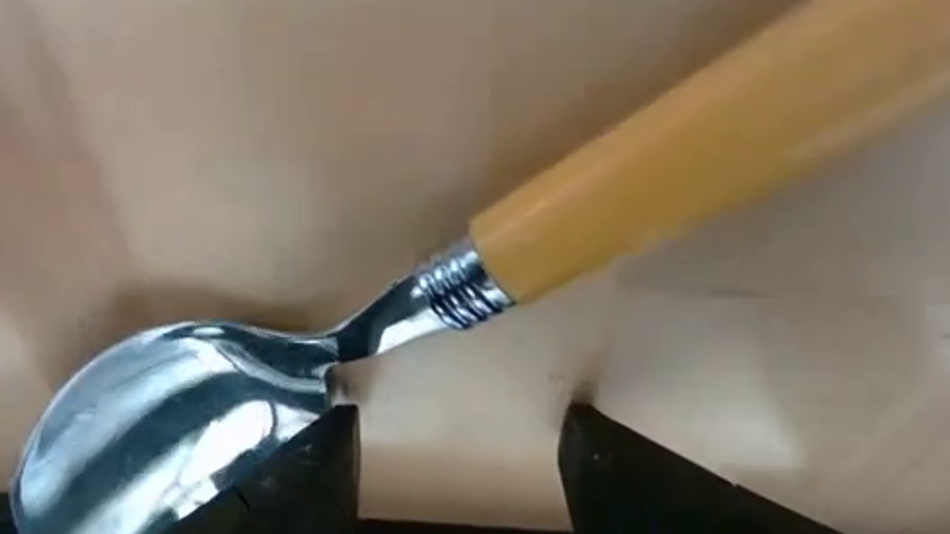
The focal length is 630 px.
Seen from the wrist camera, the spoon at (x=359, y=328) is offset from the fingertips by 17 mm to the left.
